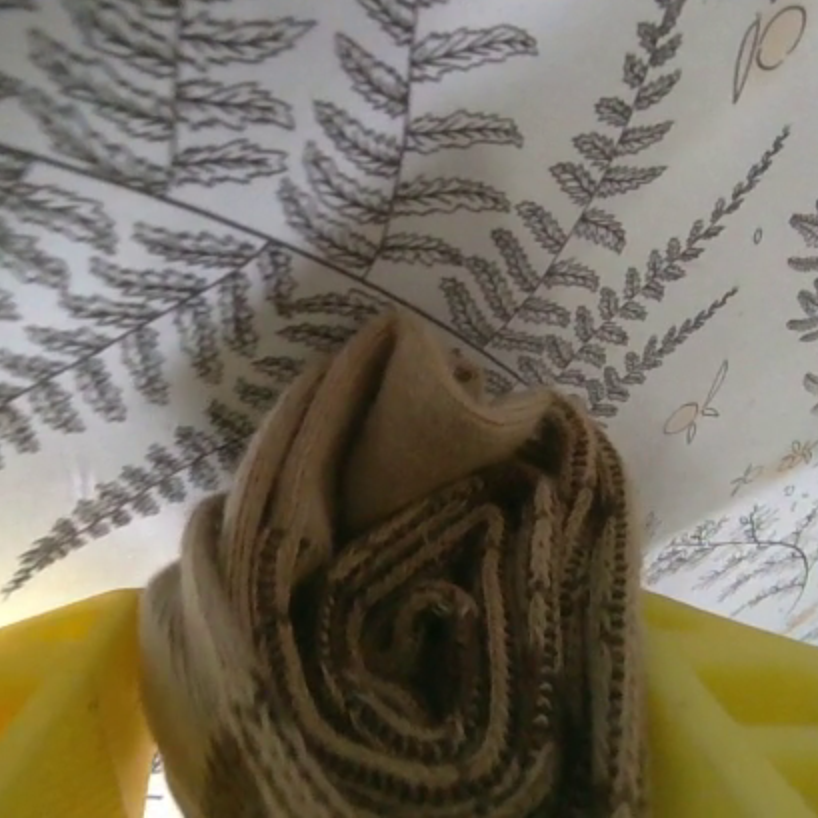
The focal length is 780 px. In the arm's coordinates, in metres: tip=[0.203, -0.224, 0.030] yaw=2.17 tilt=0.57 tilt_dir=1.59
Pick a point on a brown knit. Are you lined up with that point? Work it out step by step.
Brown knit: pixel (391, 627)
Where the gripper would land: (299, 511)
Offset right in the picture ≈ -0.001 m
Offset up in the picture ≈ 0.013 m (measured in the arm's xy plane; from this camera angle, the point appears below the landing spot)
Picture right, in the arm's axes = (cos(yaw), sin(yaw)) = (cos(2.17), sin(2.17)) = (-0.564, 0.826)
Picture up, in the arm's axes = (-sin(yaw), cos(yaw)) = (-0.826, -0.564)
Move = offset right × picture right + offset up × picture up = -0.001 × (-0.564, 0.826) + 0.013 × (-0.826, -0.564) = (-0.010, -0.008) m
New position = tip + move = (0.203, -0.224) + (-0.010, -0.008) = (0.193, -0.232) m
Length of the move = √((-0.010)² + (-0.008)²) = 0.013 m
Lined up (within 0.02 m)? 0.013 < 0.02, so yes
